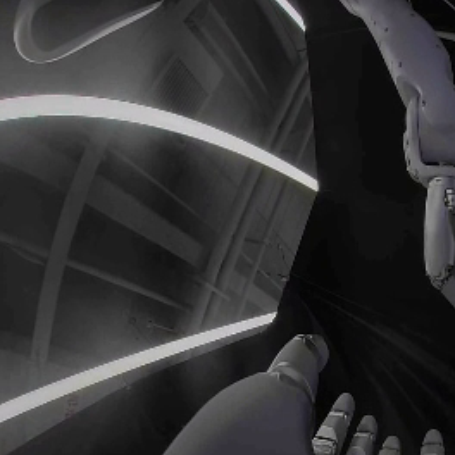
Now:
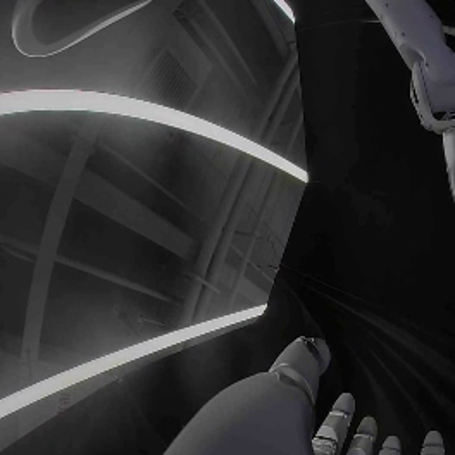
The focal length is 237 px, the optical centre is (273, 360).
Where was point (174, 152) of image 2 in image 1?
[185, 159]
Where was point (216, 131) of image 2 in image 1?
[226, 139]
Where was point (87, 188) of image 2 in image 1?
[98, 193]
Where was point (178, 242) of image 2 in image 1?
[188, 248]
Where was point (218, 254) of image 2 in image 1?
[227, 261]
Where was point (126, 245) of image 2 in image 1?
[136, 250]
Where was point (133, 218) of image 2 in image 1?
[144, 223]
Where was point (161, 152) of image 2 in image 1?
[171, 159]
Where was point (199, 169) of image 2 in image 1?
[209, 176]
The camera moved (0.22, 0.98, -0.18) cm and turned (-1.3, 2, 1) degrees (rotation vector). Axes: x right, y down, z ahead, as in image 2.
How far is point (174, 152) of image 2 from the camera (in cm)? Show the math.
Match in image 1: (185, 159)
Lens distortion: too large to triangulate
Depth ≈ 190.8 cm
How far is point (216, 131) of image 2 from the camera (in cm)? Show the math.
Match in image 1: (226, 139)
Lens distortion: too large to triangulate
Depth ≈ 135.9 cm
